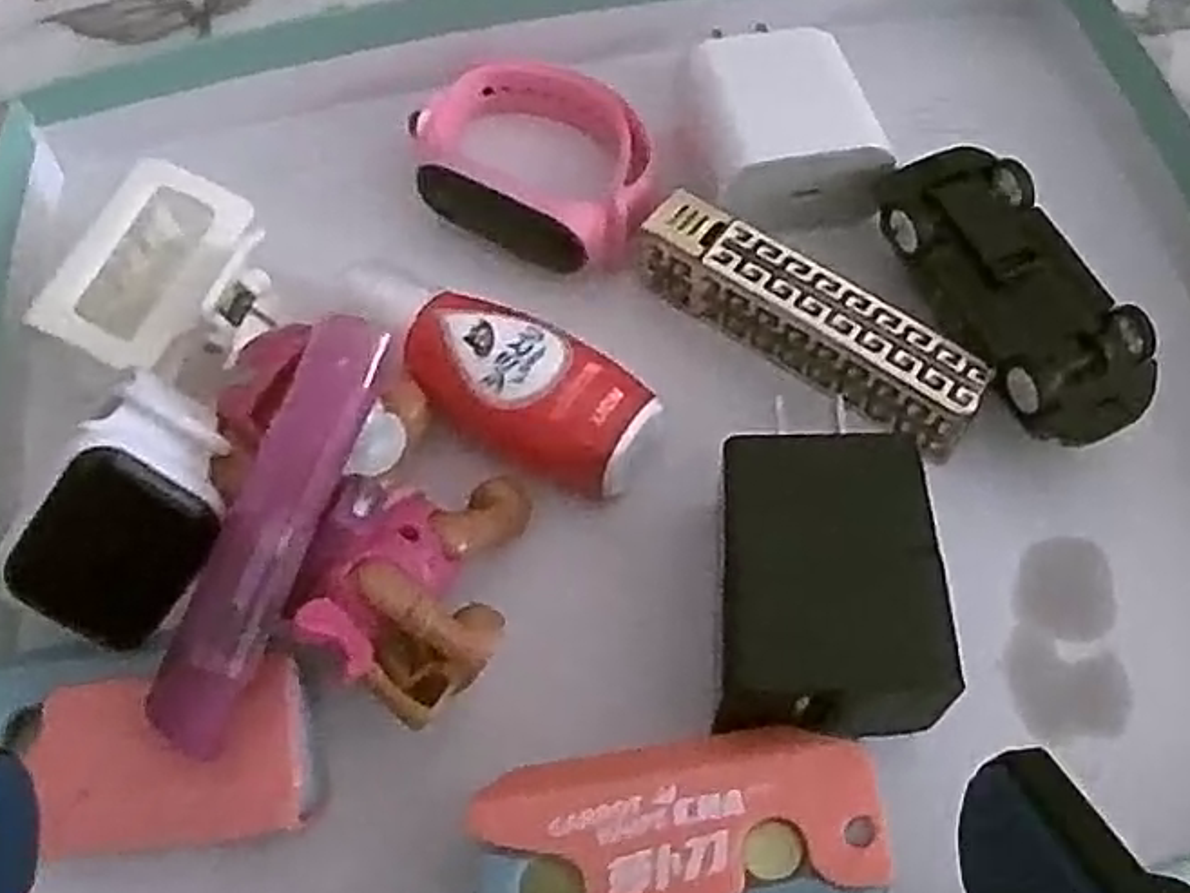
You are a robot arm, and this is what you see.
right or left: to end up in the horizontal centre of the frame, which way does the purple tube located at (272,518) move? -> Right
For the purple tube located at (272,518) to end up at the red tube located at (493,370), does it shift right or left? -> Right
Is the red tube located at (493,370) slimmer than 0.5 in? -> No
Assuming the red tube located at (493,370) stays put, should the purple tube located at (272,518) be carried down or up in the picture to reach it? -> Up
